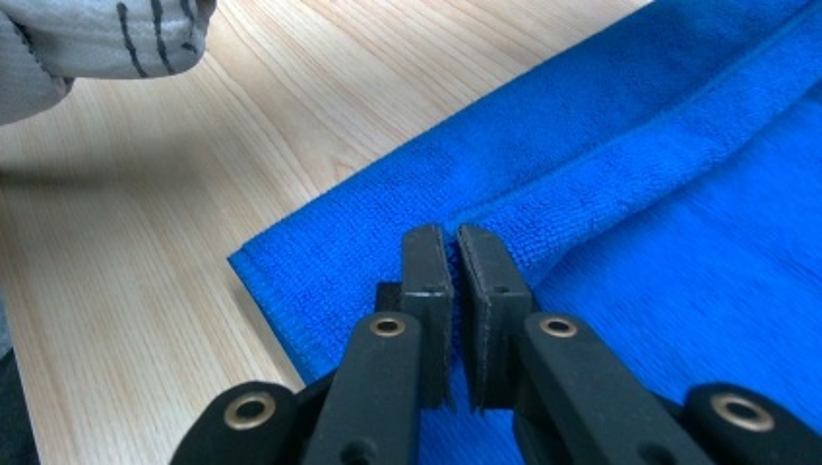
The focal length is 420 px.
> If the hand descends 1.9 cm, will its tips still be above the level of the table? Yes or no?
Yes.
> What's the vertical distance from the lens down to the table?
13.7 cm.
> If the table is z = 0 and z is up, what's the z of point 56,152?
0.0 cm.
